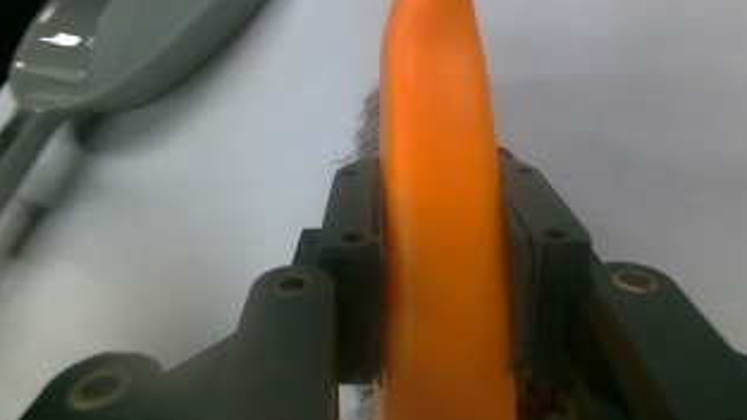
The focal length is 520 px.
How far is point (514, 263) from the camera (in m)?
0.079
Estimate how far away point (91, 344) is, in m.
0.218
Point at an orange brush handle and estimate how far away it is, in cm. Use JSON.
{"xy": [447, 390], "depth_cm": 7.2}
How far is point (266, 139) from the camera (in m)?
0.227
